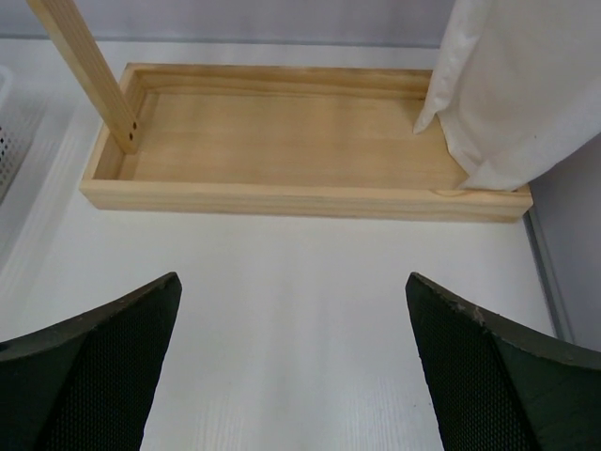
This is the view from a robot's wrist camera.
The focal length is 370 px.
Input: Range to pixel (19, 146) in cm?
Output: Around 53.0 centimeters.
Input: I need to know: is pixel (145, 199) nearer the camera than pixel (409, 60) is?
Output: Yes.
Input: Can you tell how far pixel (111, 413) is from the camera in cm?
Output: Around 9.4 centimeters.
